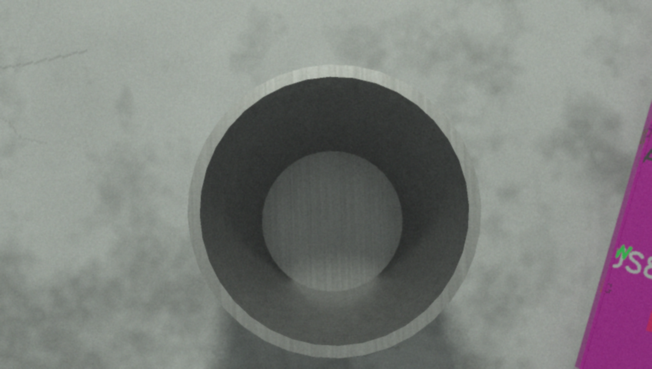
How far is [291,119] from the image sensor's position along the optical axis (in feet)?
1.27

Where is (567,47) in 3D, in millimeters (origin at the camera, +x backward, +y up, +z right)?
(-454, 44, 78)

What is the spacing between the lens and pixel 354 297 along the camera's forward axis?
0.43 m

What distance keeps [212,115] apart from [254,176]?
0.156 feet

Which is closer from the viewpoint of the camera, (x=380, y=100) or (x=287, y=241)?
(x=380, y=100)

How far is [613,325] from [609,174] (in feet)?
0.16

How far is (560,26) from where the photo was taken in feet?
1.49

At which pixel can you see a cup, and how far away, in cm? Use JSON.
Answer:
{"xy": [334, 211], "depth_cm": 44.7}

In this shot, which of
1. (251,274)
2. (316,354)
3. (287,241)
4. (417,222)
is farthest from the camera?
(287,241)

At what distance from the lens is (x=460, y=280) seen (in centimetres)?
34.5

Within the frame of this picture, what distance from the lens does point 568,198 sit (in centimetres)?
45.1

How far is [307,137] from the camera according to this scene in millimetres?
420

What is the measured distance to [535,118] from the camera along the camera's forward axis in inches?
17.83

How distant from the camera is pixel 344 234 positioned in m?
0.45

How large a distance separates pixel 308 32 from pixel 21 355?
13.8cm

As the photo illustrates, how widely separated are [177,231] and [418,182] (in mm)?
88

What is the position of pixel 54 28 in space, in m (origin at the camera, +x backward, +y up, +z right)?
(-0.454, 0.051, -0.088)

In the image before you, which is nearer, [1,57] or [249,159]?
[249,159]
